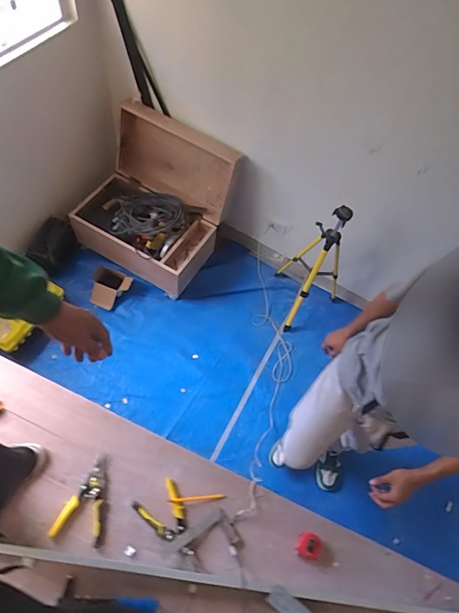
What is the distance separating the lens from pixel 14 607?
0.587 meters

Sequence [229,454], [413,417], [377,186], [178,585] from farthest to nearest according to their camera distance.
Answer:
[229,454], [377,186], [178,585], [413,417]

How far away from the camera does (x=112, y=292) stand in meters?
2.176

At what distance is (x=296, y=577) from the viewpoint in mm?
1062

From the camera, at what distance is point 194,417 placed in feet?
6.592

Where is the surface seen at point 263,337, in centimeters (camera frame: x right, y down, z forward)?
(17.9, 16.3, 214.4)

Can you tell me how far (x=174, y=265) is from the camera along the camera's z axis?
207.3cm

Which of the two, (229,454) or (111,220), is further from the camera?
(111,220)

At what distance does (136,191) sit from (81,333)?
1692 millimetres

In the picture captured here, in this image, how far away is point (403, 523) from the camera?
5.760 ft

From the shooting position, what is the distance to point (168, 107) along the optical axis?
197.9 centimetres

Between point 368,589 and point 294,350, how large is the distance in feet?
3.774

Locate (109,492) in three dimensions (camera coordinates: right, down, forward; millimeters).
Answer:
(-338, 523, 1136)

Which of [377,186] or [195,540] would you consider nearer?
[195,540]

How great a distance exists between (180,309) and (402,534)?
1473 millimetres

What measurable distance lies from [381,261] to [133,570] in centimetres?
156.5

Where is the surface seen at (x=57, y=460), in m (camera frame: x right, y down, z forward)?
(-0.509, 0.457, 1.195)

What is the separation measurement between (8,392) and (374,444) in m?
1.144

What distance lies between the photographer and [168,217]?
211.0 centimetres

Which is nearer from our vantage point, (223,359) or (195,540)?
(195,540)

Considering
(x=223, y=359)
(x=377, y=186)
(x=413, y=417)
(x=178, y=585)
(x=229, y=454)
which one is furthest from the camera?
(x=223, y=359)

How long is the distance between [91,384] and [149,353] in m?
0.319

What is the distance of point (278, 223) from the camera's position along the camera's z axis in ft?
6.714
